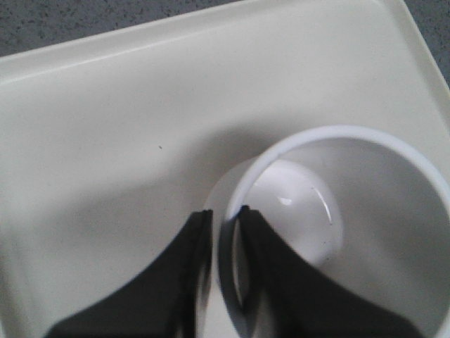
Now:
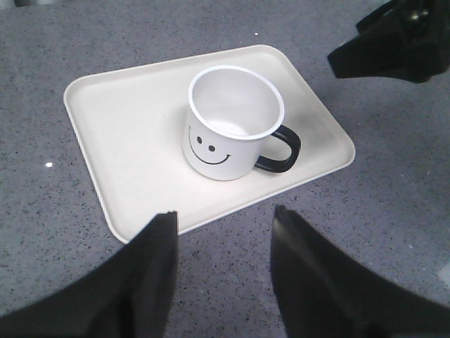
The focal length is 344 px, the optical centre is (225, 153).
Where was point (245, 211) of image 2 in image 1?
out of view
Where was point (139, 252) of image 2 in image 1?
on the gripper
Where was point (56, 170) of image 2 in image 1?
out of view
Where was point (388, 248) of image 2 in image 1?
out of view
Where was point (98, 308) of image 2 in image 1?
on the gripper
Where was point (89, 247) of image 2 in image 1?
out of view
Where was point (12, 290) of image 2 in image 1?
out of view
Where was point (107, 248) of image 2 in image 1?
out of view
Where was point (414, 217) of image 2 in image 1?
out of view
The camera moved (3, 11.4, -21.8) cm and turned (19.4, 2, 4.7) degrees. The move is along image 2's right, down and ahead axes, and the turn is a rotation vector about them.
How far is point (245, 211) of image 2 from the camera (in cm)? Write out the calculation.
Match in image 1: out of view, so can't triangulate
Estimated depth ≈ 36.2 cm
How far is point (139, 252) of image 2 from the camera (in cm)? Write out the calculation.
Match in image 1: it moves with the camera, so can't triangulate
Estimated depth ≈ 8.8 cm
